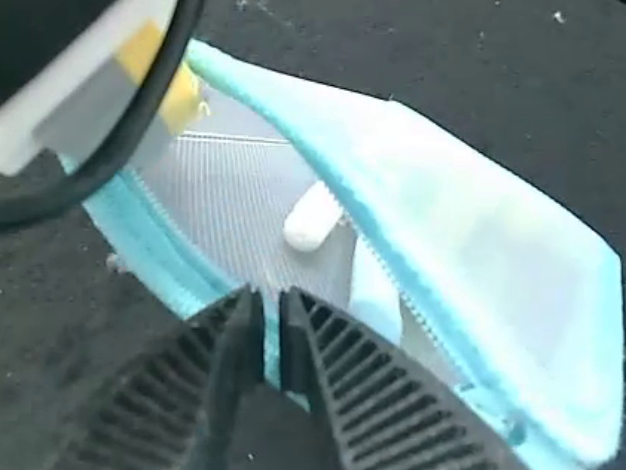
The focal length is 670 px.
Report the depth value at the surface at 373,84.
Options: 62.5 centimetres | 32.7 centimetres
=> 32.7 centimetres
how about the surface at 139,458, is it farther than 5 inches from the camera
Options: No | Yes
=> No
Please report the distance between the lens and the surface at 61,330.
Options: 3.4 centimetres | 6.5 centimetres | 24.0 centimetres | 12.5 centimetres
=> 24.0 centimetres
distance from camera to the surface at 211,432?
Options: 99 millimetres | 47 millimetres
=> 99 millimetres
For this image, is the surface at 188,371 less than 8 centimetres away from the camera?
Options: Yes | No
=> No
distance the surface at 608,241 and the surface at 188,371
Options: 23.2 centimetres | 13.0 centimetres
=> 23.2 centimetres
